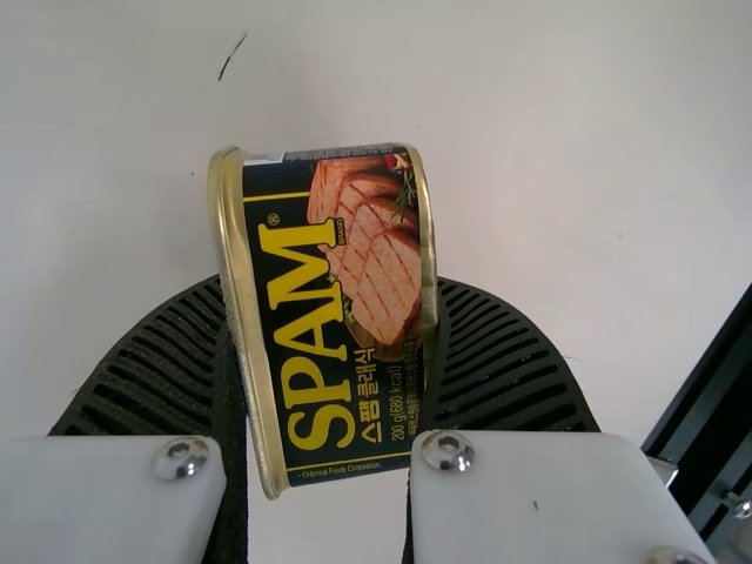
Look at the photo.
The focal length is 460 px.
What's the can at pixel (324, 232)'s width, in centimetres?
5
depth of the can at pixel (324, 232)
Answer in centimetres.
10
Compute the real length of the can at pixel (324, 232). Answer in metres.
0.08
